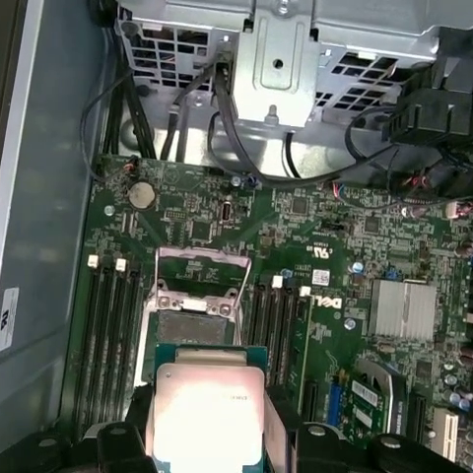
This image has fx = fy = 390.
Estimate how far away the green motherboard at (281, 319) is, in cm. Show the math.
Actual span ≈ 30.1 cm
Endpoints: (75, 293), (463, 342)
Span in the image = √((463 - 75)² + (342 - 293)²) = 391 px
Distance from the camera = focal length · actual span / span in the image = 390 · 30.1 / 391 = 30.0 cm
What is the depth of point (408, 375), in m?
0.297
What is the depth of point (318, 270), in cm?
30.2
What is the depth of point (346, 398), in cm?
27.6
